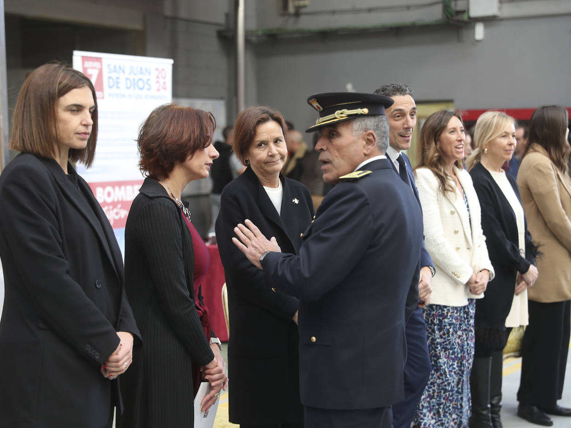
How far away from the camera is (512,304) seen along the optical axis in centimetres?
374

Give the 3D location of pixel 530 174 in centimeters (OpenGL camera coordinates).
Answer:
(146, 23, -409)

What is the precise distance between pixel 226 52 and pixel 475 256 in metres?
9.49

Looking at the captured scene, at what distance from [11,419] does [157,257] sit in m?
0.62

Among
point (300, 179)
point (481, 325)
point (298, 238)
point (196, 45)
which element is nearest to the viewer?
point (298, 238)

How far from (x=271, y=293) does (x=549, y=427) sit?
91.3 inches

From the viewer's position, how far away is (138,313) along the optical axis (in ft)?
7.26

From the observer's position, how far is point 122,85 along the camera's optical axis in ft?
16.0

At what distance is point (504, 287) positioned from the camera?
144 inches

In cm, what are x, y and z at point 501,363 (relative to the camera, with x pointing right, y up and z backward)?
(120, -83, -380)

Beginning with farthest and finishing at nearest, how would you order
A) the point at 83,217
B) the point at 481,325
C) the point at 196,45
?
1. the point at 196,45
2. the point at 481,325
3. the point at 83,217

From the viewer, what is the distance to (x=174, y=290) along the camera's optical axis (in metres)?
2.14

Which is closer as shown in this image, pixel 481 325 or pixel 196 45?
pixel 481 325

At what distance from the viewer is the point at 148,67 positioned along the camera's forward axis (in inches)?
202

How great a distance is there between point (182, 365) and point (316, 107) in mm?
972

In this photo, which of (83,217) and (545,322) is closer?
(83,217)

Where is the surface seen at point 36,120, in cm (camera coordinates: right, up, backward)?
(-71, 27, -192)

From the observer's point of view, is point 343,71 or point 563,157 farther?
point 343,71

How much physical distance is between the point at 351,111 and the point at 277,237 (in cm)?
71

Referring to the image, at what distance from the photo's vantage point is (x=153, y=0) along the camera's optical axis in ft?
34.7

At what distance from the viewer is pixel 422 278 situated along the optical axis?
3047 millimetres

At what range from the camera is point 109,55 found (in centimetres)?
475

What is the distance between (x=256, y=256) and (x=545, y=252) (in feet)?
8.32
